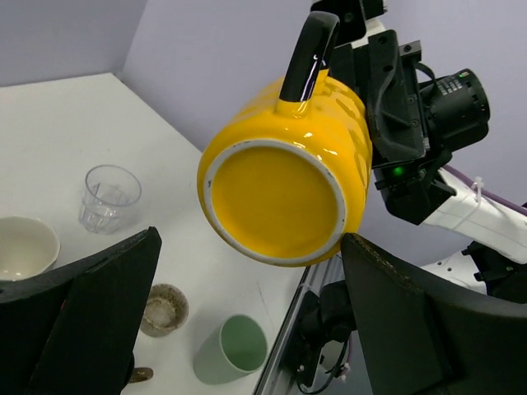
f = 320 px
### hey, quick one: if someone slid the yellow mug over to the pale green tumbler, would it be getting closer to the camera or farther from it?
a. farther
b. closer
a

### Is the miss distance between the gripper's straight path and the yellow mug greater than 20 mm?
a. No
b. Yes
b

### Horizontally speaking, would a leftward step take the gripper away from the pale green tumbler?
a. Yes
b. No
b

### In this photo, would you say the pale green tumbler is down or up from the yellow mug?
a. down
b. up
a

